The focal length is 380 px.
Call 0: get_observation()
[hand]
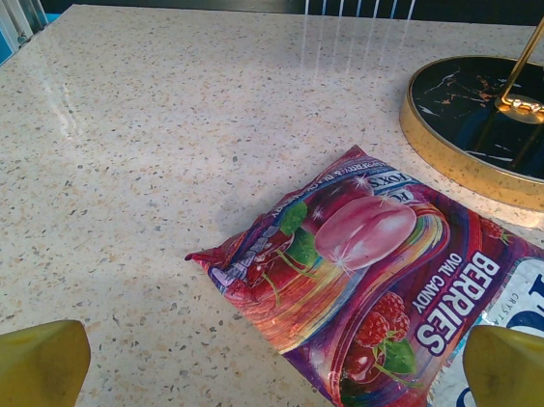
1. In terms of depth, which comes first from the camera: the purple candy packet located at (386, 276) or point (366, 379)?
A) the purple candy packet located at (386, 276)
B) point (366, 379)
B) point (366, 379)
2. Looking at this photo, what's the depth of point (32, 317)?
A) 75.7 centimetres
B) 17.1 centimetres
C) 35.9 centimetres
B) 17.1 centimetres
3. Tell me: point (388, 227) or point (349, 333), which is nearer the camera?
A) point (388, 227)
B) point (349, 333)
B) point (349, 333)
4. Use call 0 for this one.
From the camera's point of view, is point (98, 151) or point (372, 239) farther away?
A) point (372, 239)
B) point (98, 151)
B) point (98, 151)
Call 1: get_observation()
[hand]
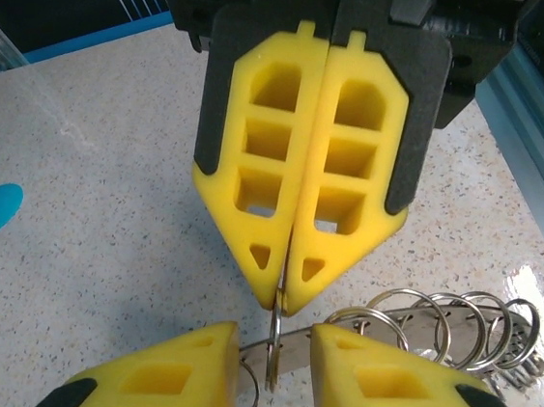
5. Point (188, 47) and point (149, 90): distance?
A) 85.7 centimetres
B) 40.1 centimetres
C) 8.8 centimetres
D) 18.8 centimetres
C) 8.8 centimetres
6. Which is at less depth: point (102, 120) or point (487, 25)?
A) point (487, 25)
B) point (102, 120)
A) point (487, 25)
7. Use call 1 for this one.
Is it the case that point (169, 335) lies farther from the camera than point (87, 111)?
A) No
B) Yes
A) No
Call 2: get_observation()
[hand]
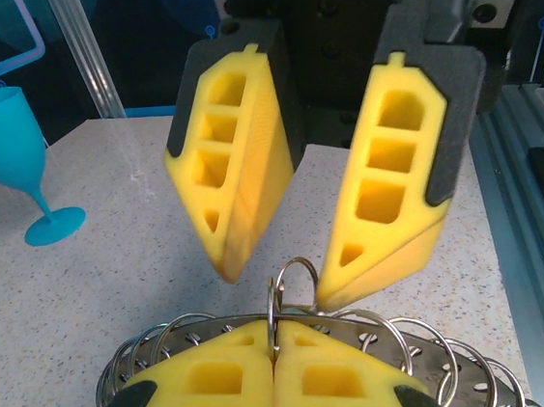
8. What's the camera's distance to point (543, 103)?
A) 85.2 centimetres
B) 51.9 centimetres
B) 51.9 centimetres
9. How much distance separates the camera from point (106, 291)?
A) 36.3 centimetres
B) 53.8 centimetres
A) 36.3 centimetres
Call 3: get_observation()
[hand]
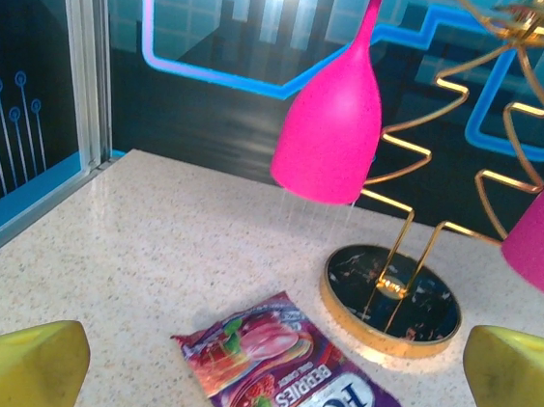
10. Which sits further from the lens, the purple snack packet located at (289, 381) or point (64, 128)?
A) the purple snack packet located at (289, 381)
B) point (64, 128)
B) point (64, 128)
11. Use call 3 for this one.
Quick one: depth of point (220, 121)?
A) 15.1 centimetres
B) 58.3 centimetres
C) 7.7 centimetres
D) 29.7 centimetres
B) 58.3 centimetres
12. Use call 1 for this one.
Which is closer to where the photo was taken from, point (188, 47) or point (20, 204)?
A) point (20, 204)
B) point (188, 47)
A) point (20, 204)
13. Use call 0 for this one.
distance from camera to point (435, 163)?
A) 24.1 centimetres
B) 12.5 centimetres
A) 24.1 centimetres
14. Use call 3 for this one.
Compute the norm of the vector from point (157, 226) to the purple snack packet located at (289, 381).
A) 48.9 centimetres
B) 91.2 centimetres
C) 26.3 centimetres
C) 26.3 centimetres
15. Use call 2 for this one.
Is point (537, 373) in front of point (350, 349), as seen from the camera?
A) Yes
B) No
B) No
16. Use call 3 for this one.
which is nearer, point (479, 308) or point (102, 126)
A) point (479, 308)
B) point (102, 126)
A) point (479, 308)
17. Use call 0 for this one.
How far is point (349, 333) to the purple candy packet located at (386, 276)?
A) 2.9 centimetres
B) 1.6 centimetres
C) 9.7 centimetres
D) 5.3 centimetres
A) 2.9 centimetres
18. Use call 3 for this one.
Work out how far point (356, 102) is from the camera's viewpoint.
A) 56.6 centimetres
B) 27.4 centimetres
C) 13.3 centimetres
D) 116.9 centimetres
B) 27.4 centimetres
